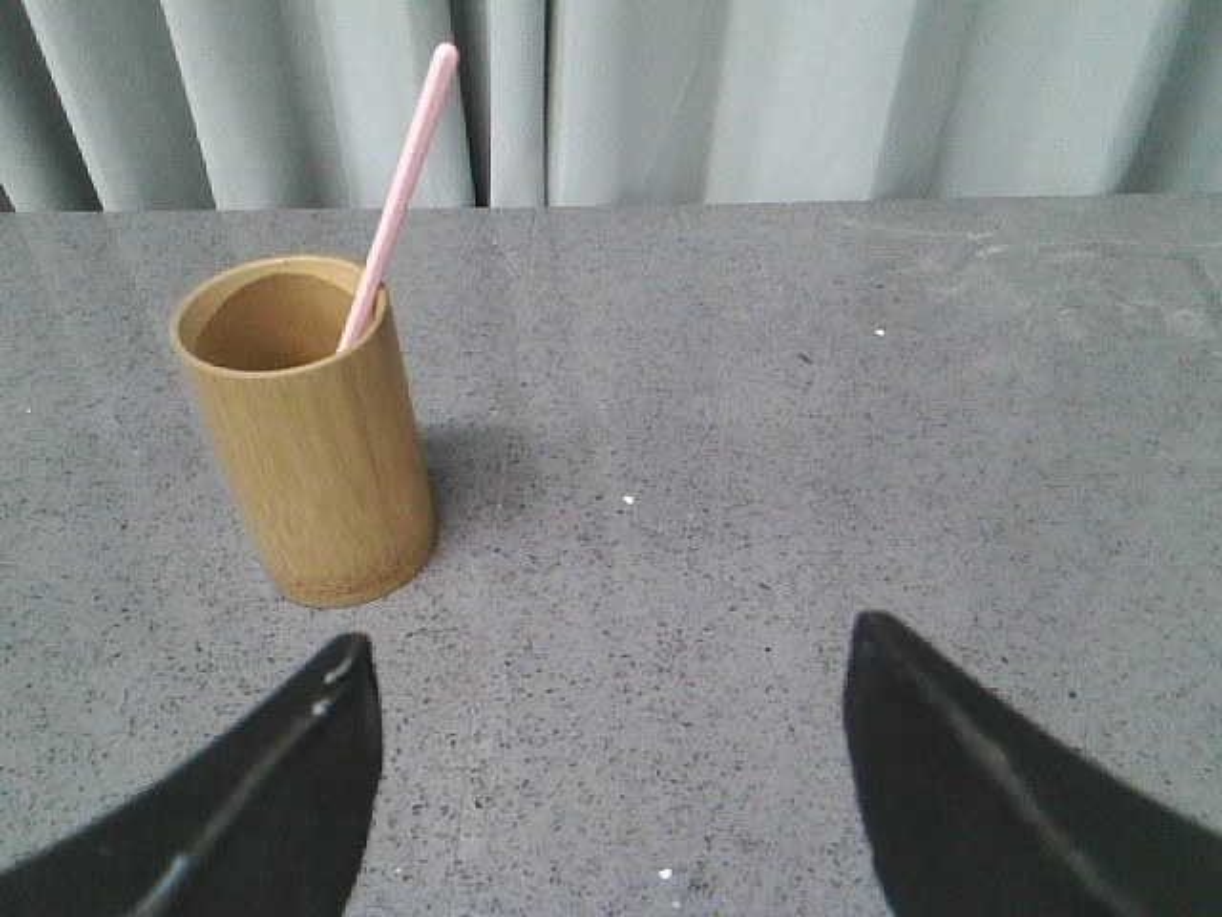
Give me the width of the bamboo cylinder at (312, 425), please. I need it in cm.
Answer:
7.5 cm
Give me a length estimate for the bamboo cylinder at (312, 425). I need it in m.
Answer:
0.149 m
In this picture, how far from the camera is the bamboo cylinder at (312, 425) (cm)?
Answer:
33.9 cm
